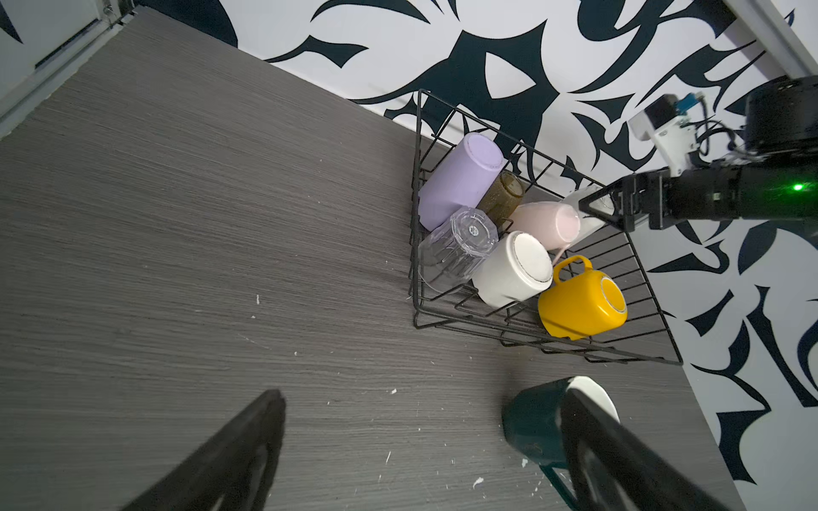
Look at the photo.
To grasp the lilac tumbler, the jaws have to slide right.
Measured at the fingertips, my distance to the yellow mug is 386 mm.
